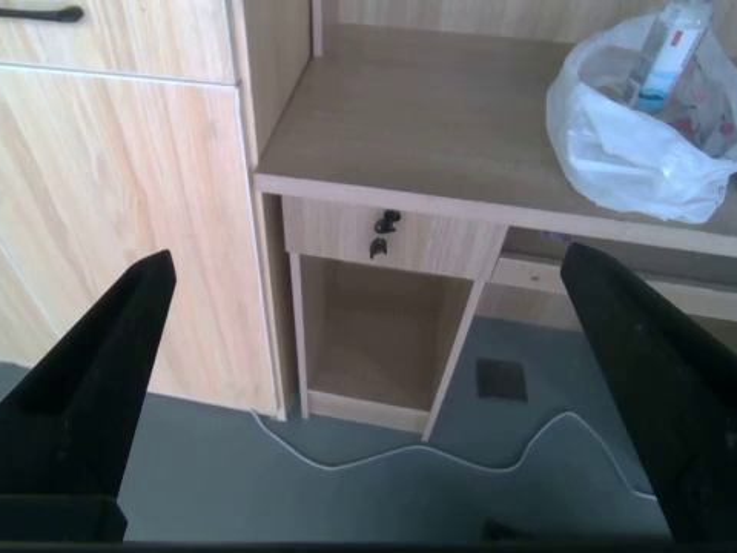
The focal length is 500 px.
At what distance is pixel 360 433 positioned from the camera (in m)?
1.023

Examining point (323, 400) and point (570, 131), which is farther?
point (323, 400)

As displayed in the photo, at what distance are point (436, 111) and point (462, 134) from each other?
5.7cm

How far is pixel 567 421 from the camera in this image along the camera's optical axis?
42.61 inches

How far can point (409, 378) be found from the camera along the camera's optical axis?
1.001 meters

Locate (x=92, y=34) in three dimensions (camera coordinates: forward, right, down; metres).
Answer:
(0.470, -0.268, -0.236)

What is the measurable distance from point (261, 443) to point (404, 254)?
0.559 meters

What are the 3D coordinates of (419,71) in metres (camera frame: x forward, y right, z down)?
(0.748, 0.072, -0.296)

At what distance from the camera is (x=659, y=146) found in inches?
20.38

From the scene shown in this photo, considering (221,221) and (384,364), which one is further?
(384,364)

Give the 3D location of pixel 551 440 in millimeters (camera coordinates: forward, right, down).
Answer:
(1055, 365, 331)

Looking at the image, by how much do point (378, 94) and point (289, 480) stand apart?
70.5 centimetres

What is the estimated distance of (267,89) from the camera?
1.893 feet

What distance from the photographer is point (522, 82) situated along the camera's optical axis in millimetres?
744

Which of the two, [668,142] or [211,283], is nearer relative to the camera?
[668,142]

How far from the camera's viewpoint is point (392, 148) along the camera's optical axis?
24.54 inches

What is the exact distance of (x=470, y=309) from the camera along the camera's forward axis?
73.0cm

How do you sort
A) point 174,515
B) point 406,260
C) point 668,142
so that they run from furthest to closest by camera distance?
point 174,515 → point 406,260 → point 668,142

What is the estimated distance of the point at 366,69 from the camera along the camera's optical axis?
0.743 meters

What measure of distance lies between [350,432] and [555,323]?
1.795ft

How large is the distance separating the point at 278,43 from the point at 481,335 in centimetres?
81.7

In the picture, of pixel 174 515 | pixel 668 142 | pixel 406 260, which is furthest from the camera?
pixel 174 515

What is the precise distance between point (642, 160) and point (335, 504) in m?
0.751
